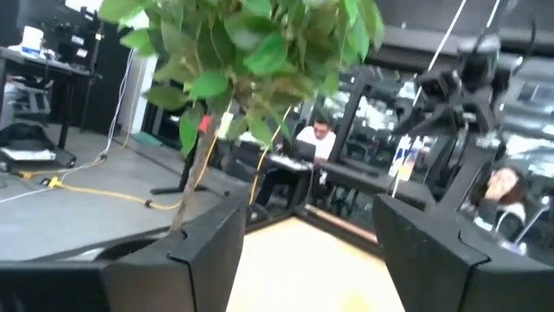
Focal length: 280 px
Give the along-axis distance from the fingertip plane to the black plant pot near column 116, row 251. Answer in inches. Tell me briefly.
5.1 inches from the fingertips.
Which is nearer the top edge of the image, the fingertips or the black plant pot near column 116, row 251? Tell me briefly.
The fingertips are nearer the top of the image than the black plant pot near column 116, row 251.
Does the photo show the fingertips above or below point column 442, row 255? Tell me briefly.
In the photo, the fingertips are above point column 442, row 255.
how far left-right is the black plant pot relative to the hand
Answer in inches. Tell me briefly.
It's 6.8 inches left.
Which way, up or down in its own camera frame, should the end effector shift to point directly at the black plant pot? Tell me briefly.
Move down in the image.
